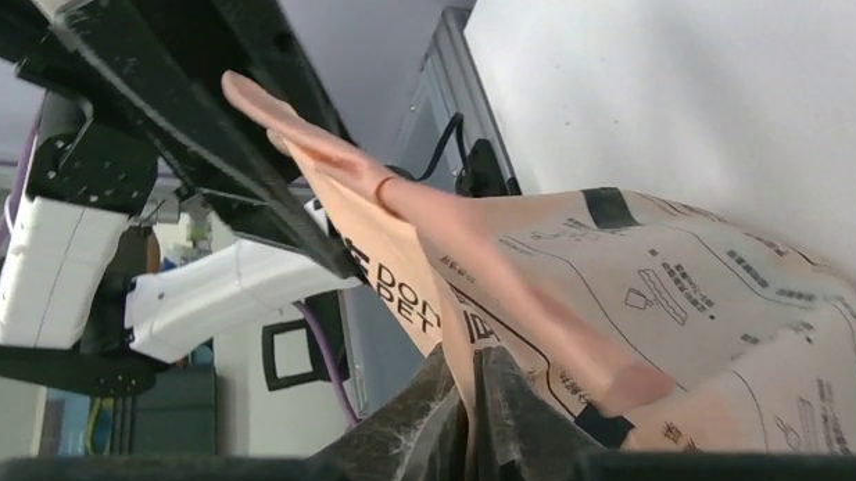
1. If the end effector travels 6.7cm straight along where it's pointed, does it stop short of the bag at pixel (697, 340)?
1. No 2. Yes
1. No
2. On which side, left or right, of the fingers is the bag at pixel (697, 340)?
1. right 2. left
1. right
